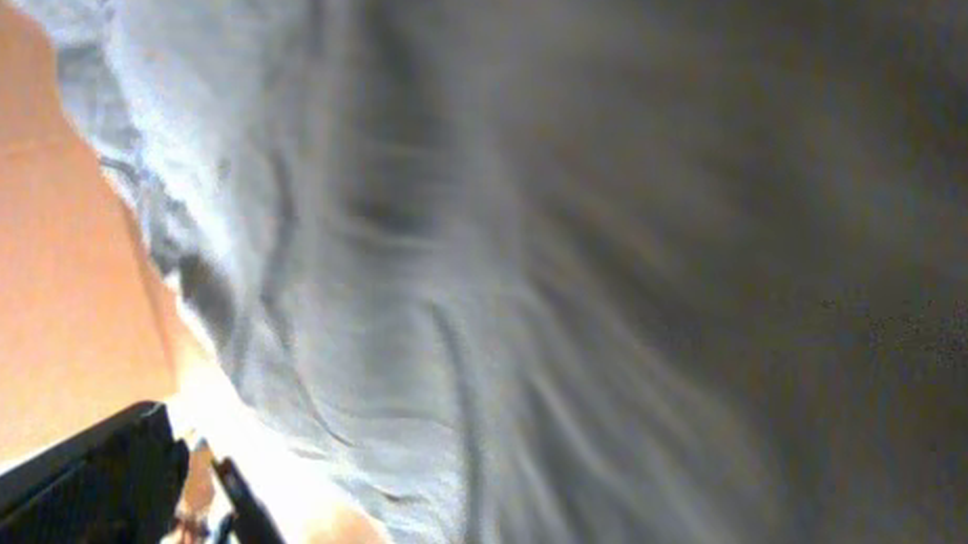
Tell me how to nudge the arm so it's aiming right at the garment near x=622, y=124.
Right 22mm / up 33mm.
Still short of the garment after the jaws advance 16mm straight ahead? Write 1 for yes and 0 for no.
1
